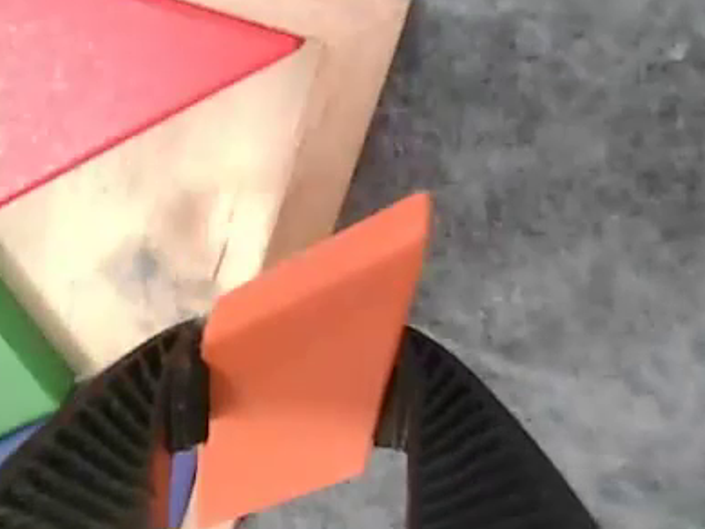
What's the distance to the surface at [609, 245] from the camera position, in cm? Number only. 14
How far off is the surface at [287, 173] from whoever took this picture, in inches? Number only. 5
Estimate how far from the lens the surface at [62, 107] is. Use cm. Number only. 12
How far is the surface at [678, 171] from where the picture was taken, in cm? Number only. 14
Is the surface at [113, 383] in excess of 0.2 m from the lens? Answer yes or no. No
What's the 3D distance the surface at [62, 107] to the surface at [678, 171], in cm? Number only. 10
